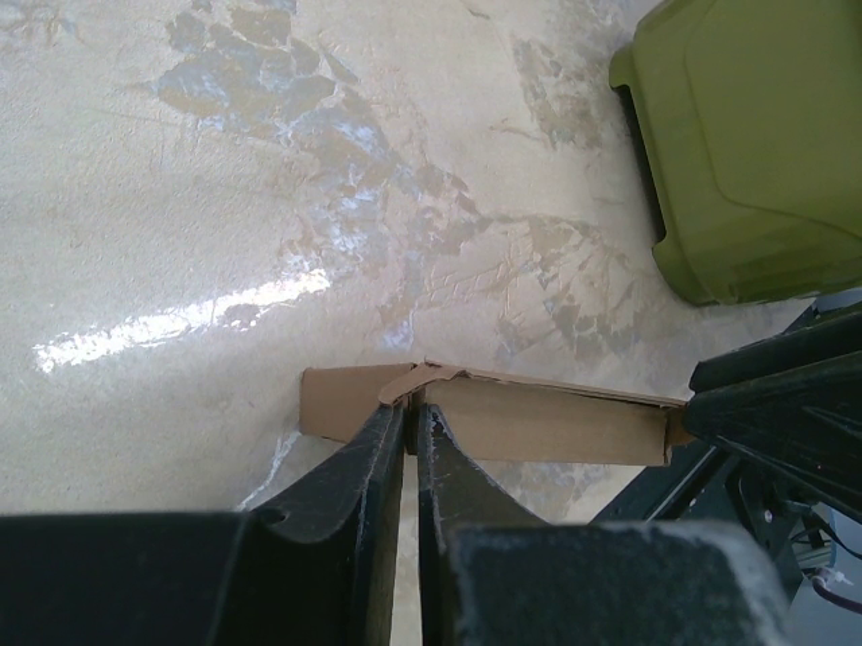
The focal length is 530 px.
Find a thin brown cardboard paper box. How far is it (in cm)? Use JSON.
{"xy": [513, 417], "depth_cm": 17.1}
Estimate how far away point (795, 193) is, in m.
0.308
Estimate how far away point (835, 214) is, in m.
0.296
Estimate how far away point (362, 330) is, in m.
0.238
